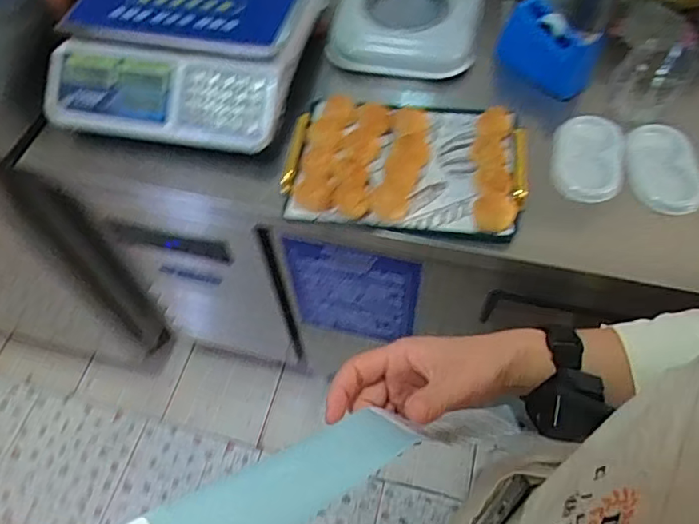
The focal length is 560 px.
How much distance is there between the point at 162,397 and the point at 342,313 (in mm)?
725

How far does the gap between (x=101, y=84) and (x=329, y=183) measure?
1.132ft

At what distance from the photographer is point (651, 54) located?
83.0cm

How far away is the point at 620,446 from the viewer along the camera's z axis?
336mm

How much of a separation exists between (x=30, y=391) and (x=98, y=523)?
0.38 metres

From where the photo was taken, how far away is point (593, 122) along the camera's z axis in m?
0.79

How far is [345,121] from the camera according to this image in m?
0.78

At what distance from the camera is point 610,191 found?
722mm

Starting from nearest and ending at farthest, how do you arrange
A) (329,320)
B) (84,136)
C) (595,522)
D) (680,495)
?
(680,495) < (595,522) < (84,136) < (329,320)

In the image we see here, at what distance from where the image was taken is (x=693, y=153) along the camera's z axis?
29.28 inches

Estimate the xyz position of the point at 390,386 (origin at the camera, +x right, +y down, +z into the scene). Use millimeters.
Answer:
(30, 89, 402)

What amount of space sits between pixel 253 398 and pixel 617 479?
3.827 feet

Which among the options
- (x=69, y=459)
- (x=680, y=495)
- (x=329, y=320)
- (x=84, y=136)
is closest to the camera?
(x=680, y=495)

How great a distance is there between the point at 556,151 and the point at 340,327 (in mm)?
466

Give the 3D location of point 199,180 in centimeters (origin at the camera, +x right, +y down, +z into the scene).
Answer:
(-20.4, -11.2, 76.3)

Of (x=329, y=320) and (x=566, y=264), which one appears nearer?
(x=566, y=264)

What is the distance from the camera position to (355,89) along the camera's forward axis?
0.85 metres

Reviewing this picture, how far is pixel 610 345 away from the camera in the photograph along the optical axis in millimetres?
426

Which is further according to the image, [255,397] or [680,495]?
[255,397]

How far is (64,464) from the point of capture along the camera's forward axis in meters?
1.31

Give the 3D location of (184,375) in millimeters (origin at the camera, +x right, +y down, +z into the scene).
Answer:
(-402, 275, 1364)

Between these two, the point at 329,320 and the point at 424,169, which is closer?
the point at 424,169

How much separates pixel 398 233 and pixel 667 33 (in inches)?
21.96
